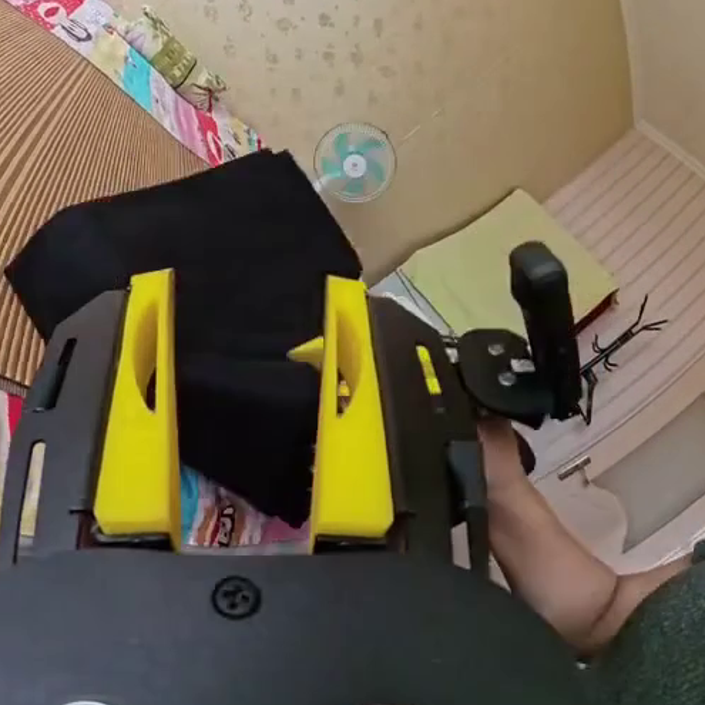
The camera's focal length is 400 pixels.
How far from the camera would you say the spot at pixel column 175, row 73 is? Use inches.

About 52.6 in.

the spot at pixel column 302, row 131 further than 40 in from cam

yes

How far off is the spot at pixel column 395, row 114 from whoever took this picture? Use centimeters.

About 220.3 cm.

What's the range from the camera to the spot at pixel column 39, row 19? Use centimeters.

It's roughly 62.2 cm from the lens.

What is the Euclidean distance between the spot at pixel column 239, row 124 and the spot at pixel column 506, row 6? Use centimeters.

184.5 cm or so.

